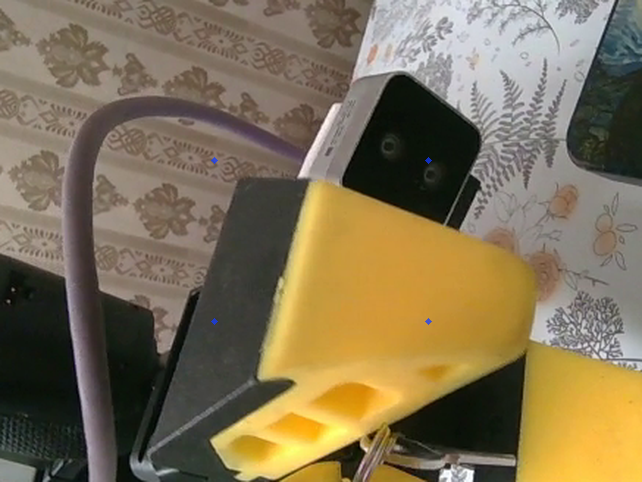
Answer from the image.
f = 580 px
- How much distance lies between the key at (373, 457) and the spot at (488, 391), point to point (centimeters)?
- 8.7cm
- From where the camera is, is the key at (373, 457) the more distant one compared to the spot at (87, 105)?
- no
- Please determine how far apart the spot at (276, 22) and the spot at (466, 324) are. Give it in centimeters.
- 69.7cm
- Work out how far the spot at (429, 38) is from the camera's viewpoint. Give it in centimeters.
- 48.9cm
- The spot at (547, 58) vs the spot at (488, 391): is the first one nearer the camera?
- no
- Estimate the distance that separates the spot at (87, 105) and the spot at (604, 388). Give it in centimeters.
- 65.5cm
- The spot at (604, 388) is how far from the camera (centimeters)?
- 13.8cm
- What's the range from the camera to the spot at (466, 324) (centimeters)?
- 7.8cm
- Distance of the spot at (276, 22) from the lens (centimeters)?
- 71.4cm
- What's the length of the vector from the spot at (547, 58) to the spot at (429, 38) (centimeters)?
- 17.4cm
